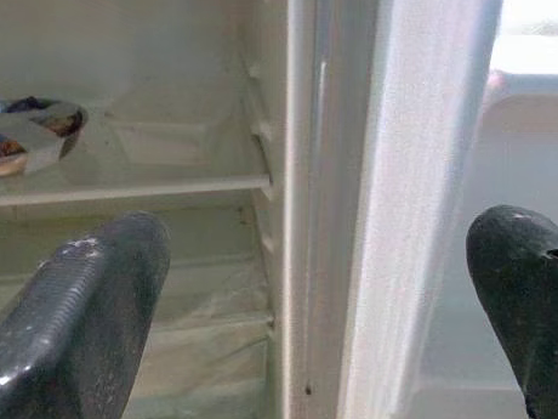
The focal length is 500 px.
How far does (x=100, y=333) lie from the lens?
70mm

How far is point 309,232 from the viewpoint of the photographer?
360 mm

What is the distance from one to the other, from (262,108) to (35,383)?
438mm

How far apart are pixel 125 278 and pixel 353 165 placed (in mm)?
237

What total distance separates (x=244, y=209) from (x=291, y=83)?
42.9 centimetres

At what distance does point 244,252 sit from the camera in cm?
67.0

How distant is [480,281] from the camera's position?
0.099 metres

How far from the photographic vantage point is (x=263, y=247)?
575mm

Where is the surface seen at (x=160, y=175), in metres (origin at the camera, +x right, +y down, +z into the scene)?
(-0.115, -0.033, 0.484)

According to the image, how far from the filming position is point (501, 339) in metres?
0.092

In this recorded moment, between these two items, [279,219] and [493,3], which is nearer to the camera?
[493,3]

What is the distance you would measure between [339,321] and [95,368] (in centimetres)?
32.0

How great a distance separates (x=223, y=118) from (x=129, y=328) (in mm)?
419

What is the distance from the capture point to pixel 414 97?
0.744 feet

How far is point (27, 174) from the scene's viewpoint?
1.521 feet

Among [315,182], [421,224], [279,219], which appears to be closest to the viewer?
[421,224]

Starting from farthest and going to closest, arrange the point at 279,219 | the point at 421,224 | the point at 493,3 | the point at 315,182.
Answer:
the point at 279,219, the point at 315,182, the point at 421,224, the point at 493,3

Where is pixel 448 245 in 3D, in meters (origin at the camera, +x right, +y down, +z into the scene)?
(0.083, 0.018, 0.239)

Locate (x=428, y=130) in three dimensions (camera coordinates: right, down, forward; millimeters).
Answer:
(67, -36, 221)

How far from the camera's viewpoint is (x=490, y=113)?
215mm

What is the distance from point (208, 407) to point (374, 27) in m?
0.552

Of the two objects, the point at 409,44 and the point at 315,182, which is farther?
the point at 315,182

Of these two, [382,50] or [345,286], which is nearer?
[382,50]
